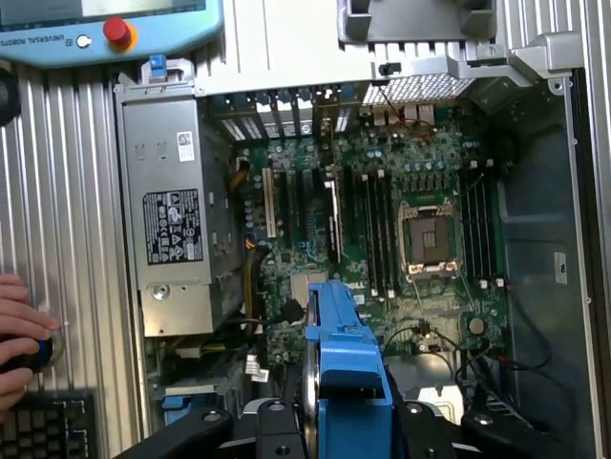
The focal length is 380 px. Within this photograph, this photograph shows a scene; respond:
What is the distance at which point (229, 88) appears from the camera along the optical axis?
0.326 metres

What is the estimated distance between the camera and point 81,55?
462 mm

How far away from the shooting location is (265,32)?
0.495m

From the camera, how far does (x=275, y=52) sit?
495 millimetres

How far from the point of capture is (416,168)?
47.0 cm

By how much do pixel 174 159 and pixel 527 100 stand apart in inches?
13.65

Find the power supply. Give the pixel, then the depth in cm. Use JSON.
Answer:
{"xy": [177, 211], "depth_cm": 33.3}

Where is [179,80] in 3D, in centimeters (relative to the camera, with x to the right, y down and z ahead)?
(-11.8, -14.3, 34.9)

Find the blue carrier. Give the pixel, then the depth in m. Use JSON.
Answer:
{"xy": [348, 355], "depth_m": 0.120}

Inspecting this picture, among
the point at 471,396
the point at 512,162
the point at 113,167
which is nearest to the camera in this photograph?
the point at 512,162

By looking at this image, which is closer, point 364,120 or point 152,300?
point 152,300

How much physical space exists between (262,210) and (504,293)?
1.068 ft

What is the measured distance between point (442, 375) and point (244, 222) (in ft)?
1.071

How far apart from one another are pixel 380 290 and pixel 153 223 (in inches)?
10.89

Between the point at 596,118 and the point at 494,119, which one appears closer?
the point at 494,119

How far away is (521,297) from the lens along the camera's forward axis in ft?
1.449

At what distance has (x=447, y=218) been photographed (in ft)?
1.560

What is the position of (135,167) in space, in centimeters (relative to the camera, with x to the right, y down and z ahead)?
(-15.1, -5.9, 33.3)

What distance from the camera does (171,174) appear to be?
333 mm
